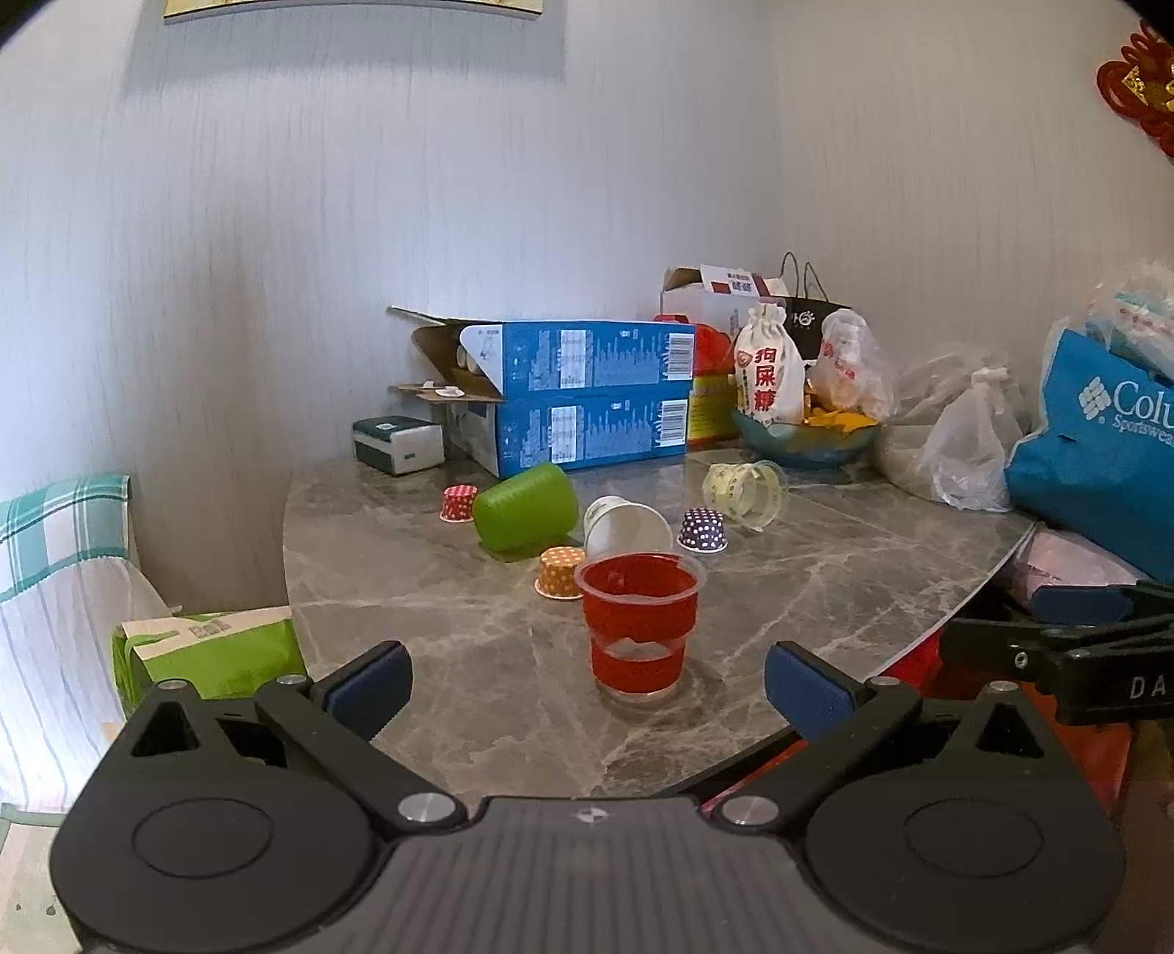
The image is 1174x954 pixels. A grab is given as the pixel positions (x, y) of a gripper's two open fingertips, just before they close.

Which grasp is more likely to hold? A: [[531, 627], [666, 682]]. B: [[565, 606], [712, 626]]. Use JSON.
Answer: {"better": "B", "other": "slips"}

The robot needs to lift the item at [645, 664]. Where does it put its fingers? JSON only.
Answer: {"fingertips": [[564, 613], [714, 620]]}

